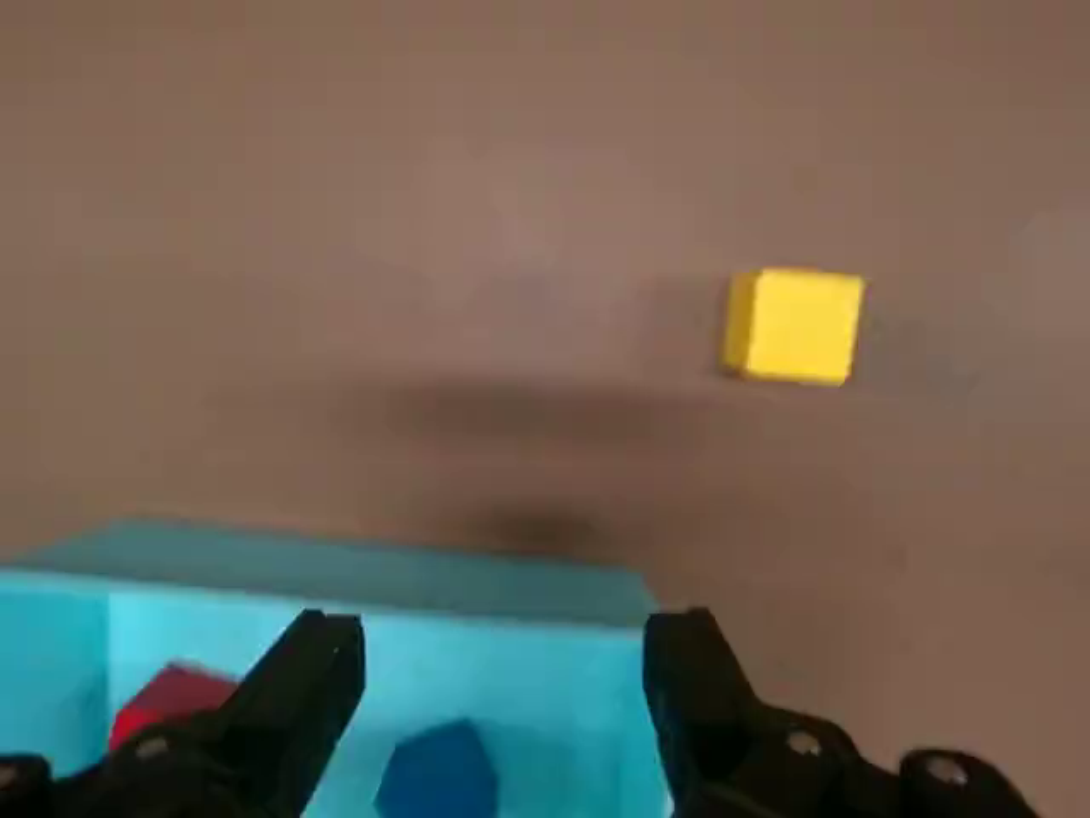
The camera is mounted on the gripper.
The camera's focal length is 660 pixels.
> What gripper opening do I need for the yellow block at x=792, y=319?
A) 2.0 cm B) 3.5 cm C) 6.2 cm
C) 6.2 cm
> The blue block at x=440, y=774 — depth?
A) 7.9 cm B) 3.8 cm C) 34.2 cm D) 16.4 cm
C) 34.2 cm
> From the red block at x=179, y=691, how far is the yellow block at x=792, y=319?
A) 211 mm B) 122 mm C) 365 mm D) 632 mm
C) 365 mm
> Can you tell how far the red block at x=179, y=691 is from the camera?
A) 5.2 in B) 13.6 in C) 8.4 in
B) 13.6 in
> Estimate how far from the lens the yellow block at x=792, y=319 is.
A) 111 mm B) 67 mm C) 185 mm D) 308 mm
D) 308 mm
